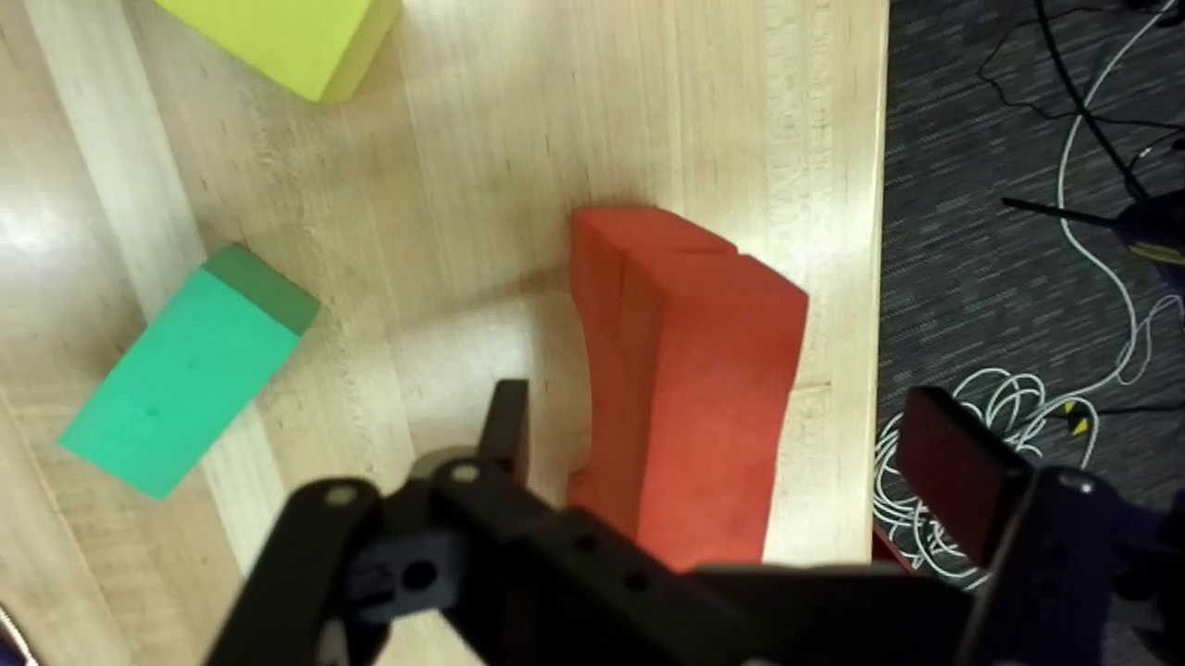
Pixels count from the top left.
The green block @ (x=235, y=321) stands 1.6 inches high.
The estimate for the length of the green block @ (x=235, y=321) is 3.2 inches.
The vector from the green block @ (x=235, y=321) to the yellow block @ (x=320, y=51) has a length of 3.6 inches.
